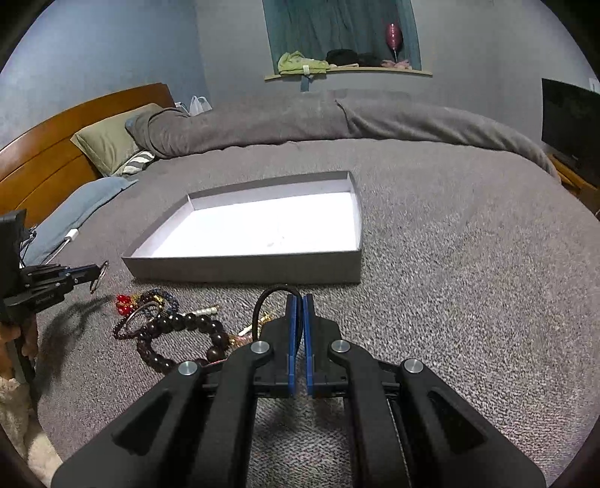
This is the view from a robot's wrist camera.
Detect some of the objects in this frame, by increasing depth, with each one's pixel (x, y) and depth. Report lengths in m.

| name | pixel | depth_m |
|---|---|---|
| gray blanket | [344, 113] | 0.629 |
| striped pillow | [138, 162] | 0.882 |
| green cloth | [293, 63] | 1.690 |

